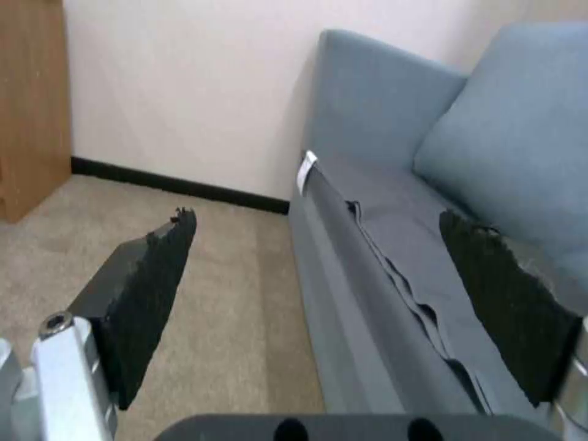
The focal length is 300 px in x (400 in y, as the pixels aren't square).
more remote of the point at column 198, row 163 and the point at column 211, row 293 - The point at column 198, row 163
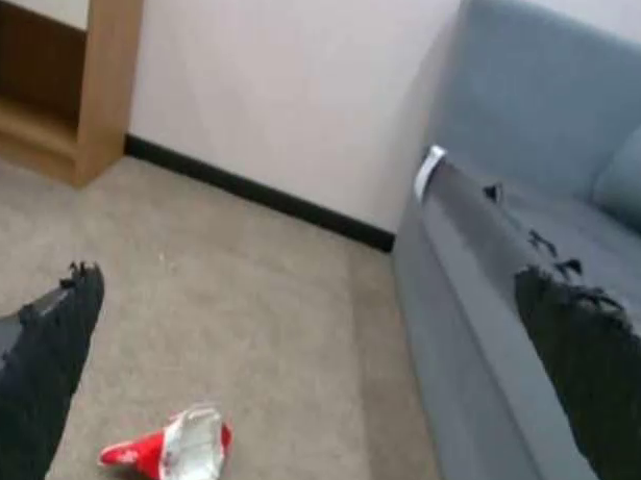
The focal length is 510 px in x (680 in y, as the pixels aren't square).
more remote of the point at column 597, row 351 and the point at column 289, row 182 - The point at column 289, row 182
